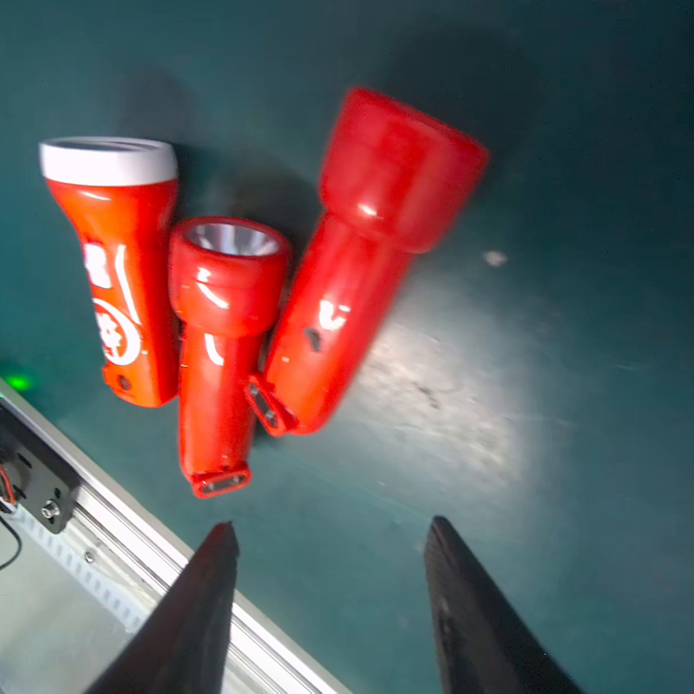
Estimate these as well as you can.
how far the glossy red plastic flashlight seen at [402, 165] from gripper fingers 3.8 in
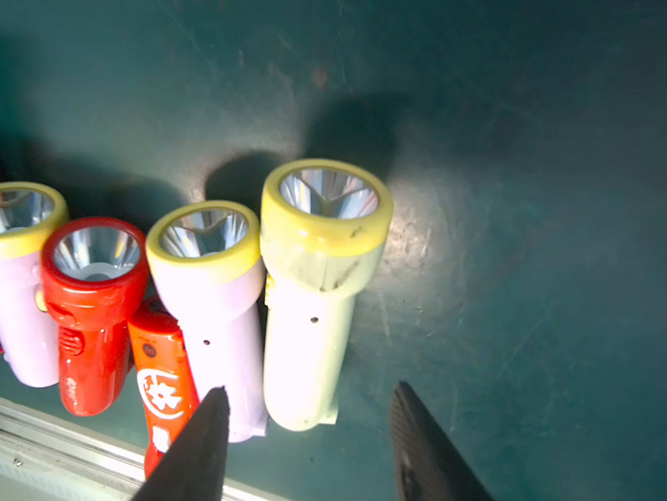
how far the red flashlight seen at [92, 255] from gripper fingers 5.0 in
